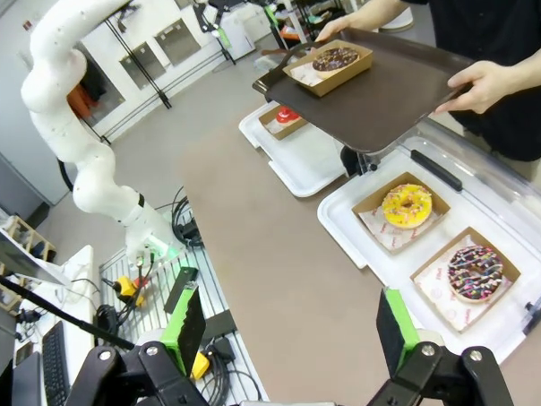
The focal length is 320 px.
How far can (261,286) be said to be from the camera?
2.094 feet

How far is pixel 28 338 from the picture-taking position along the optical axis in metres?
1.016

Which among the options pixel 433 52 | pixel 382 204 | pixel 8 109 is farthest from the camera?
pixel 8 109

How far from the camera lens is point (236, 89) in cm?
328.6

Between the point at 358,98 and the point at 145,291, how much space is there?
0.848 m

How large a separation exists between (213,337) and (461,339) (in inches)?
22.53

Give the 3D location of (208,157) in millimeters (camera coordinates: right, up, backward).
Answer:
(-197, 145, -1018)

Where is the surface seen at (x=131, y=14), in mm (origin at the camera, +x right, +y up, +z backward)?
(-1676, 2258, -3225)

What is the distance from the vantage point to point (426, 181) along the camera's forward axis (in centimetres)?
60.9

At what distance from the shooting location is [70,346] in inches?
34.38

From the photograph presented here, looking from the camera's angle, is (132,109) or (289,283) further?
(132,109)

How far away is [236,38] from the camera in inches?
148.68

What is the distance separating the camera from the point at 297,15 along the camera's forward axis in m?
2.896

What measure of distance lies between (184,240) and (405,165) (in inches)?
27.41

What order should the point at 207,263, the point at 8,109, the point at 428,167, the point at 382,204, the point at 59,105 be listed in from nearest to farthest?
1. the point at 428,167
2. the point at 382,204
3. the point at 59,105
4. the point at 207,263
5. the point at 8,109

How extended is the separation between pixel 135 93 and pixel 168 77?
478mm

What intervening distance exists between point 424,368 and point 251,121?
0.974 metres

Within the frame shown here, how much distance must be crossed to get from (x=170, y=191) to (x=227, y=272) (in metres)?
2.024

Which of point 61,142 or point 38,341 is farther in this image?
point 38,341

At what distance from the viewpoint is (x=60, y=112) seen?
68.7cm

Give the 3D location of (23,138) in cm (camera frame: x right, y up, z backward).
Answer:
(-318.7, 83.5, -331.3)

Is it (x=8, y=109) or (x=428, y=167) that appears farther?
(x=8, y=109)

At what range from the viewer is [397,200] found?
0.583 meters
